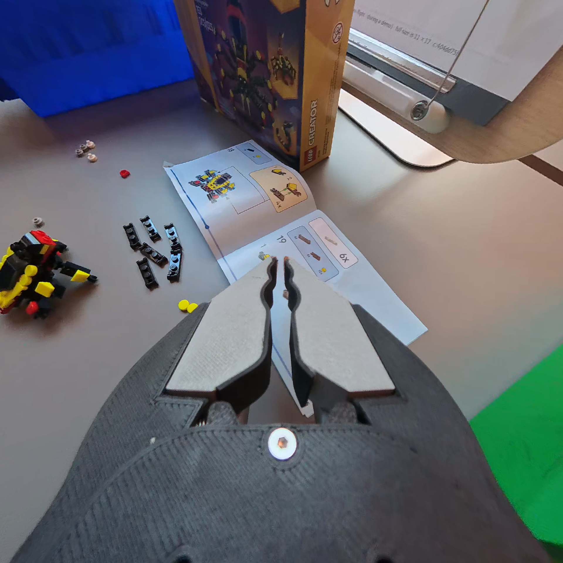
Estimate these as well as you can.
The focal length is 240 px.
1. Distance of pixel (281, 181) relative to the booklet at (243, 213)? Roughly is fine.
5 cm
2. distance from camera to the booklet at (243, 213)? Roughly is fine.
20 cm
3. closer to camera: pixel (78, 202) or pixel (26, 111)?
pixel (78, 202)
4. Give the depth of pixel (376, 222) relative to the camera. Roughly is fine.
21 cm
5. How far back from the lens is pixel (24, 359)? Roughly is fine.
17 cm
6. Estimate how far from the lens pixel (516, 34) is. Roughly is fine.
14 cm
